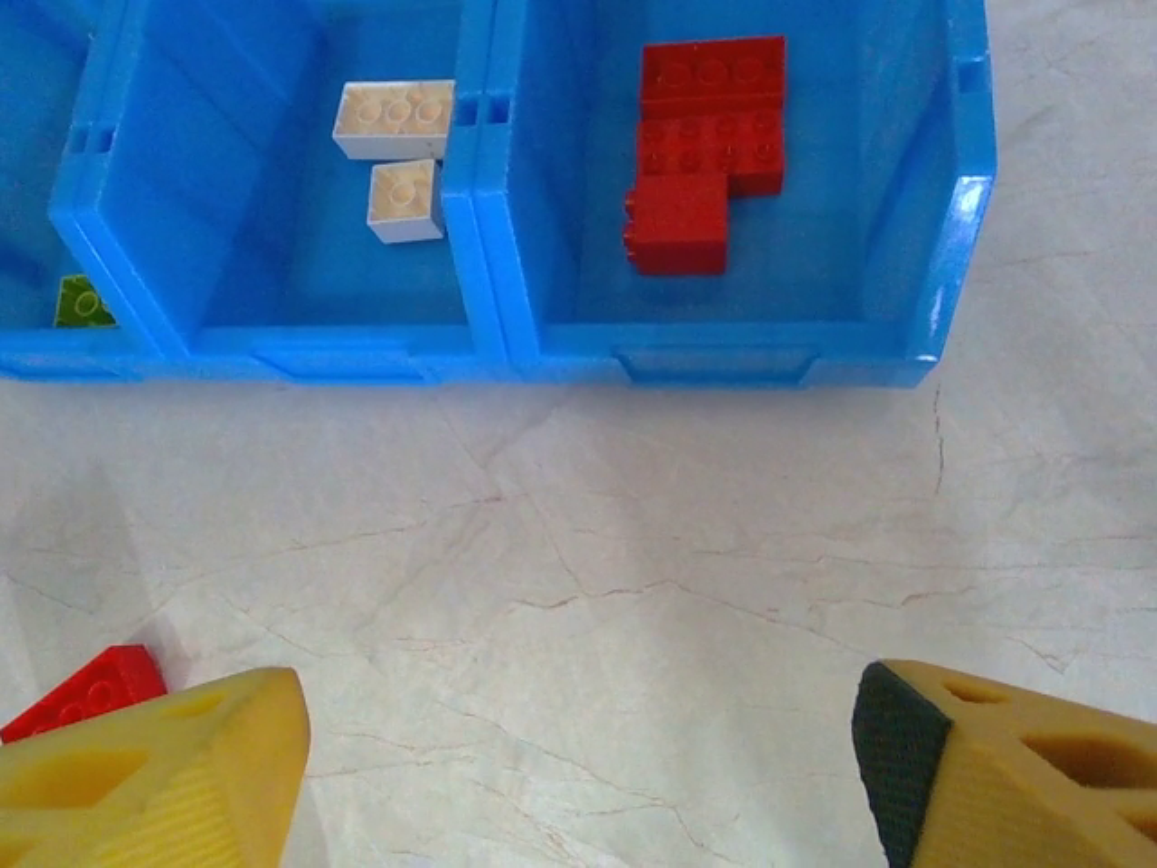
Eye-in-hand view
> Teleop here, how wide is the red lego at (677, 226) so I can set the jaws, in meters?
0.041 meters
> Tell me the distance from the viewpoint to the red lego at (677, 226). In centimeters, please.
Roughly 29.2 centimeters from the viewpoint.
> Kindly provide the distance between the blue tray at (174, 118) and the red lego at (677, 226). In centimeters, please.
Just about 21.1 centimeters.
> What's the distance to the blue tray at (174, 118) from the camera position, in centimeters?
The camera is 28.8 centimeters from the blue tray at (174, 118).
